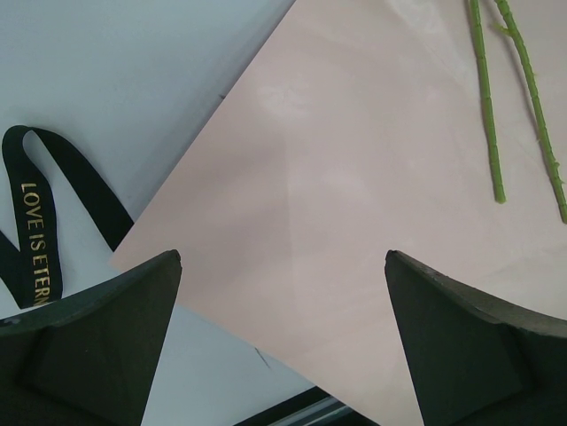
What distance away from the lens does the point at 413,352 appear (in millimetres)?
117

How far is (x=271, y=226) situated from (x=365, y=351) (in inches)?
5.93

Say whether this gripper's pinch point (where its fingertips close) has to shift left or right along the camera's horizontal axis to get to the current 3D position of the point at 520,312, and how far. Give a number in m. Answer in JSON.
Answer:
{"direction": "right", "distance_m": 0.057}

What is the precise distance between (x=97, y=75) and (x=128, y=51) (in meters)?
0.027

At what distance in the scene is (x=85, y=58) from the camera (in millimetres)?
231

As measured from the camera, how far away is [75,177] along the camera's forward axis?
0.830ft

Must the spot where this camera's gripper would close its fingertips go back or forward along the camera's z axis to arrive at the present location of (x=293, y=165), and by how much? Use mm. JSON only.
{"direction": "forward", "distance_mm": 115}

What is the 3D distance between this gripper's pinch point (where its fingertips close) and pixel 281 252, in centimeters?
13.5

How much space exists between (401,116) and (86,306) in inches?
9.63

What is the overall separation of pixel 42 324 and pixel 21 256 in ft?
0.754

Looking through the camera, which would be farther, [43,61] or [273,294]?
[273,294]

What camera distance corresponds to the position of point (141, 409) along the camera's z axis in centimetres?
11.1

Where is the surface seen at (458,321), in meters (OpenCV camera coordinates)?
(0.043, 0.026, 0.087)

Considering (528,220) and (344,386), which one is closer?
(528,220)

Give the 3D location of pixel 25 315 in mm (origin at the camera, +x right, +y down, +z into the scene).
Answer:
(-62, 23, 81)

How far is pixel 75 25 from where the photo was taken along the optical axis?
22.4cm

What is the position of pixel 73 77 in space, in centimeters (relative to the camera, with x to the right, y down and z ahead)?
(-14.5, -9.5, 23.3)

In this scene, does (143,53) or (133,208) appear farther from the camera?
(133,208)

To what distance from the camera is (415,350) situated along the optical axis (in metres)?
0.115

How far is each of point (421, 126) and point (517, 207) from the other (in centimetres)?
11.7

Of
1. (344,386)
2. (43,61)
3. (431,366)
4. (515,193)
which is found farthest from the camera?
(344,386)

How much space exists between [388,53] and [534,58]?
0.380 ft

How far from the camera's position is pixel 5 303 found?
0.277 m

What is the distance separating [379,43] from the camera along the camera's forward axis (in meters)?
0.245

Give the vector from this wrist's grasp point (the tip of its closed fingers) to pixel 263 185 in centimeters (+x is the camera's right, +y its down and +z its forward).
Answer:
(-1.6, -4.2, 11.7)

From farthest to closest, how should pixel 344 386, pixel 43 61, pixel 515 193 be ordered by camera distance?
pixel 344 386 → pixel 515 193 → pixel 43 61

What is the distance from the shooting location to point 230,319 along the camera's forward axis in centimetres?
29.5
